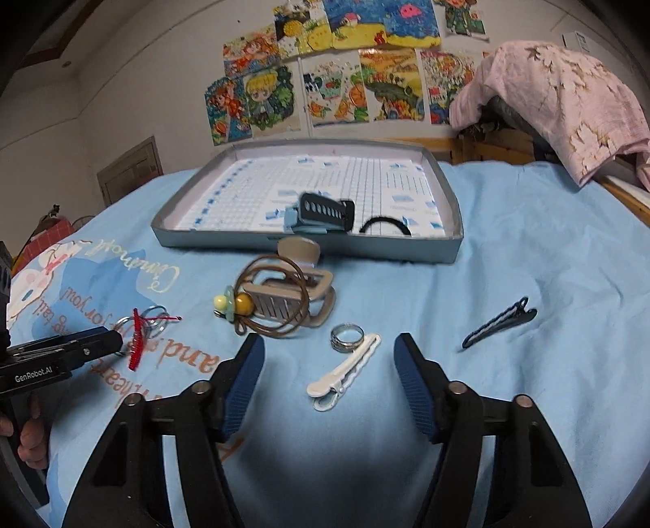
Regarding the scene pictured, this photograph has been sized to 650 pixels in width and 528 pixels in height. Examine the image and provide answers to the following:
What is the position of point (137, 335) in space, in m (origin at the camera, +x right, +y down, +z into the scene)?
(-0.158, 0.051, 0.160)

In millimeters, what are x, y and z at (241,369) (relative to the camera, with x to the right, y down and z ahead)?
(-32, 36, 86)

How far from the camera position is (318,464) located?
0.083m

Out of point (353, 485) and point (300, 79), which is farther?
point (300, 79)

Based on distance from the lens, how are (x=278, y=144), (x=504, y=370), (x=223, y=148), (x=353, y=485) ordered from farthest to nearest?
(x=223, y=148) → (x=278, y=144) → (x=504, y=370) → (x=353, y=485)

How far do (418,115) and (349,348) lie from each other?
1.141 m

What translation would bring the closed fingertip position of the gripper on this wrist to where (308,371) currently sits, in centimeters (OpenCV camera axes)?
(-1.1, 1.7, 0.1)

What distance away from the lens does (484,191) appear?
0.279 meters

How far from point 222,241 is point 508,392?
0.259m

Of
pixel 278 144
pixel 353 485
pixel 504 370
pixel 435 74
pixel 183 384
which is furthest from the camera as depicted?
pixel 435 74

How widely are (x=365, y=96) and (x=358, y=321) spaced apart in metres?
1.117

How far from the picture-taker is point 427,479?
7.2cm

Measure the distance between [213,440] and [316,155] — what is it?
0.424m

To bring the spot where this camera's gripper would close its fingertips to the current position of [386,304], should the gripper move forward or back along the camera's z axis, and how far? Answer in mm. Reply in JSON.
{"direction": "forward", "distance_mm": 43}

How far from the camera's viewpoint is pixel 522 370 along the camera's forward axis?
9.0 centimetres

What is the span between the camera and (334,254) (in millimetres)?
228

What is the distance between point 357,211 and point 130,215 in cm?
35.8

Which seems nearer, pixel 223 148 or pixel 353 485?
pixel 353 485

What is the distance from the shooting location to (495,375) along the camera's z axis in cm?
9.6

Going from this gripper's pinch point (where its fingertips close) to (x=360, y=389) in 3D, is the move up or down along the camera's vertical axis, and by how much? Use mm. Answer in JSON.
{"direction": "down", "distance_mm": 21}

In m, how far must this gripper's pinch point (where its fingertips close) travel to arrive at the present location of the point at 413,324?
0.058

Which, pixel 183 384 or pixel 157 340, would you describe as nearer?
pixel 183 384

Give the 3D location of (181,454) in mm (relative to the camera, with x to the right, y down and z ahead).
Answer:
(-37, 46, 44)

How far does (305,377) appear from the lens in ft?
0.416

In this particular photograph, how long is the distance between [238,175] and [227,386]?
0.366 m

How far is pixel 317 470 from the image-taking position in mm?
81

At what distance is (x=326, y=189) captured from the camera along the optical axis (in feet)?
1.034
